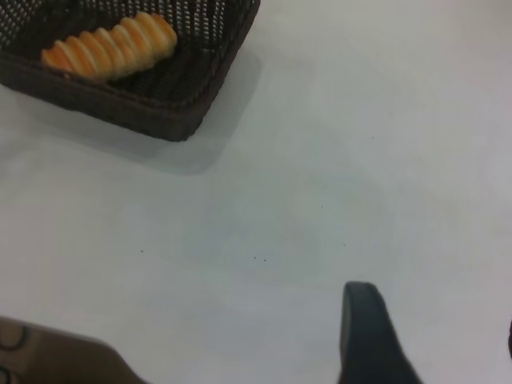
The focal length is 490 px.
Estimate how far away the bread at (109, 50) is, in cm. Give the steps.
Real size: about 5.4 cm
Edge pixels: (102, 28), (118, 77)
Size in pixels = sqrt((118 - 102)^2 + (77 - 28)^2) = 52 px
Depth = focal length * real size / size in pixels = 490 * 5.4 / 52 = 50.9 cm
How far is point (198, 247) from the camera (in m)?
0.466
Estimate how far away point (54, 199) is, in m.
0.490
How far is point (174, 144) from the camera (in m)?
0.529
